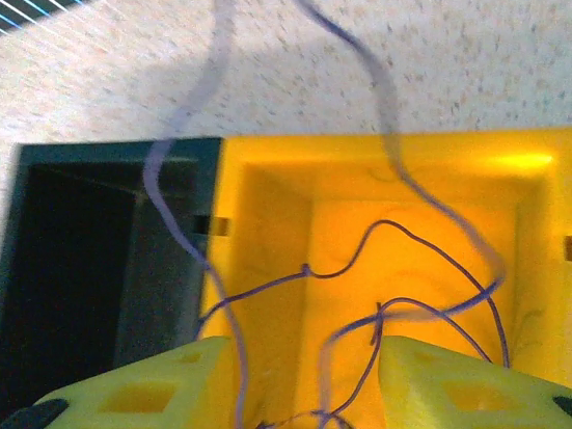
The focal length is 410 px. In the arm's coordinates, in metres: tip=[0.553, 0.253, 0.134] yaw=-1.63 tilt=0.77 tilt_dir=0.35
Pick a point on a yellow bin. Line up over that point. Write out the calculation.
Yellow bin: pixel (547, 192)
Going straight down, the gripper lands at: (387, 328)
Gap right in the image ≈ 0.062 m
Gap up in the image ≈ 0.043 m
Image right, in the arm's axes = (cos(yaw), sin(yaw)) = (cos(-1.63), sin(-1.63)) = (-0.059, -0.998)
Image up, in the arm's axes = (-sin(yaw), cos(yaw)) = (0.998, -0.059)
Move = gap right × image right + gap up × image up = 0.062 × (-0.059, -0.998) + 0.043 × (0.998, -0.059) = (0.039, -0.064) m
New position = tip + move = (0.553, 0.253) + (0.039, -0.064) = (0.592, 0.189) m
Distance to move = √(0.039² + (-0.064)²) = 0.075 m
Lined up before the move (within 0.02 m)? 0.075 ≥ 0.02, so no
